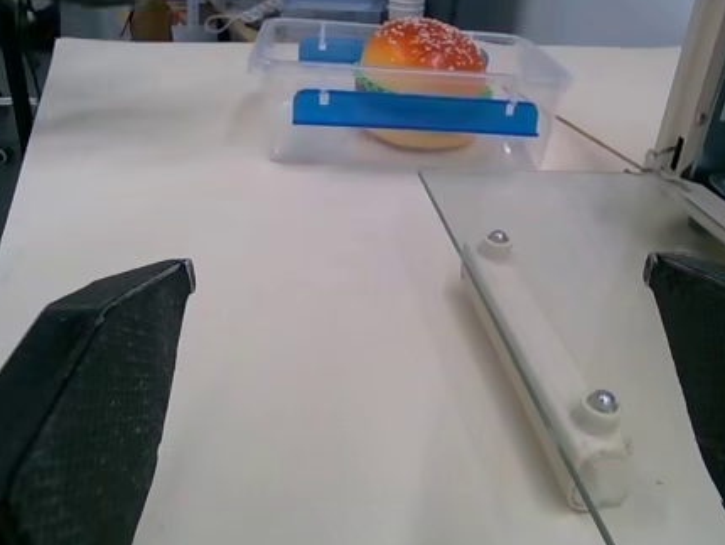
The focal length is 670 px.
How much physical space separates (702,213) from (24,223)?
331 mm

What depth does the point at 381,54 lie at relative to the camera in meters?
0.419

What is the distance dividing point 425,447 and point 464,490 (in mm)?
20

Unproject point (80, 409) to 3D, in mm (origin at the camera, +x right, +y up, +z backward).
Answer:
(-28, -13, -68)

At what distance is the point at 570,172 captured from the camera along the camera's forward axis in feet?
1.431

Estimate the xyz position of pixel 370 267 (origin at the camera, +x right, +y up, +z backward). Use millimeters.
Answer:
(4, 3, -315)

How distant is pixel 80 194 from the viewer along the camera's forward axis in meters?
0.359

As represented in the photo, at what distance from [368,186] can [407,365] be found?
168mm

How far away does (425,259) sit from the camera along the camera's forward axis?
324 mm

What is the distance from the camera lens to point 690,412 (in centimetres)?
9.0

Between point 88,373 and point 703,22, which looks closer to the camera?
point 88,373

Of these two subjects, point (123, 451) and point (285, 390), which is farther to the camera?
point (285, 390)

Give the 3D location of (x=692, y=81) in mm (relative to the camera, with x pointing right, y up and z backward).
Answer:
(172, 99, -332)

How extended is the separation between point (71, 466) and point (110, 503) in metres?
0.011

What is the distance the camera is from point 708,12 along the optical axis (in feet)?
1.043

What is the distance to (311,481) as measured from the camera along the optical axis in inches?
8.06

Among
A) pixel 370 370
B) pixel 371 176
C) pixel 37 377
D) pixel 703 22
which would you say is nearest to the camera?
pixel 37 377

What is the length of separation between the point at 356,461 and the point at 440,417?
34 mm

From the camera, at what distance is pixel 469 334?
0.270 m

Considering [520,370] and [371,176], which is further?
[371,176]

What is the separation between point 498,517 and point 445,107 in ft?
0.833

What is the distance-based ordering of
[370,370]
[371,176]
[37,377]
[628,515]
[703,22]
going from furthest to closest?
[371,176] → [703,22] → [370,370] → [628,515] → [37,377]

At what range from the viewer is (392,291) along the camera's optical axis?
297mm
